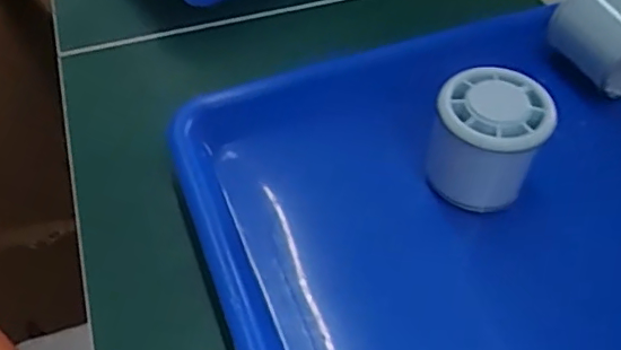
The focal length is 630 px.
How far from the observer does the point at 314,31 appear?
1.582 ft

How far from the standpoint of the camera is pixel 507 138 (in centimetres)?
30.5

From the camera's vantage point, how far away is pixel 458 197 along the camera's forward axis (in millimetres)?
338

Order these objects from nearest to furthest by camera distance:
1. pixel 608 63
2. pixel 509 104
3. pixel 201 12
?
pixel 509 104 < pixel 608 63 < pixel 201 12

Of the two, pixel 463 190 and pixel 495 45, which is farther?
pixel 495 45

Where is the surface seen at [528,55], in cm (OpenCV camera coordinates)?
(14.6, -8.0, 42.2)

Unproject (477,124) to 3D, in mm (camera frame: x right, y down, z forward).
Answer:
(82, -25, 309)

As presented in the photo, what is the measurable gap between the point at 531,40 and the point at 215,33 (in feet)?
0.72

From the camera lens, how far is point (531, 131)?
12.00 inches

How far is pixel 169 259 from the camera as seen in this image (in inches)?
12.96

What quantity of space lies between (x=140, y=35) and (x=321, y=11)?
0.14 m

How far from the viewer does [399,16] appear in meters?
0.50

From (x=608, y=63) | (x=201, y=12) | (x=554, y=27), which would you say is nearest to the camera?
(x=608, y=63)

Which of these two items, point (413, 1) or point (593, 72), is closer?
point (593, 72)

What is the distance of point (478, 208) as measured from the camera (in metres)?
0.34

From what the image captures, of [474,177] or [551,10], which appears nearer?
[474,177]

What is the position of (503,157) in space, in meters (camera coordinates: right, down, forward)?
(0.094, -0.009, 0.308)

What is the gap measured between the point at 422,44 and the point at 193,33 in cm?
16.3

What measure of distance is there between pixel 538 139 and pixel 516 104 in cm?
2.2

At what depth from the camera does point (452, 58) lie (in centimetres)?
40.6

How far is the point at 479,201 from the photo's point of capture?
33.7 cm

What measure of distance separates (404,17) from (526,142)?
8.98 inches
